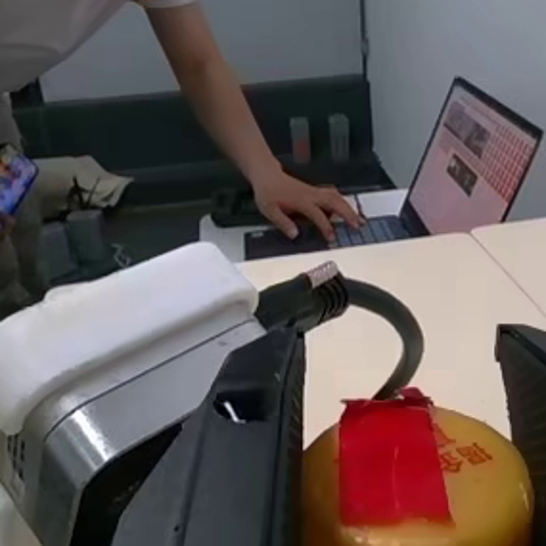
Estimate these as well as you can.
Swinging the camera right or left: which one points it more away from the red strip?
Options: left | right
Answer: left
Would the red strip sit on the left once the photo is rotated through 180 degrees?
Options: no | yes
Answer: yes
